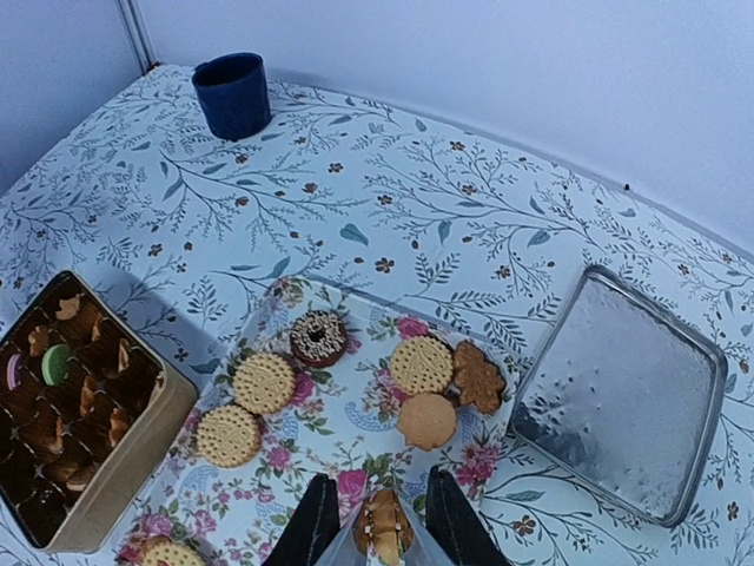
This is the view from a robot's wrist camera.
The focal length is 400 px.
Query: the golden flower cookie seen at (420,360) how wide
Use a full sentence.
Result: A gripper closing on the golden flower cookie seen at (420,360) needs an opening of about 4.6 centimetres.
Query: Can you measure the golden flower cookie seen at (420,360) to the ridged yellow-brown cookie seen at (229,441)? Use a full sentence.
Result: The actual distance between the golden flower cookie seen at (420,360) and the ridged yellow-brown cookie seen at (229,441) is close to 15.1 centimetres.
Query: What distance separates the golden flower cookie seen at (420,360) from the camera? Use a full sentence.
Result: From where the picture was taken, the golden flower cookie seen at (420,360) is about 29.1 centimetres away.
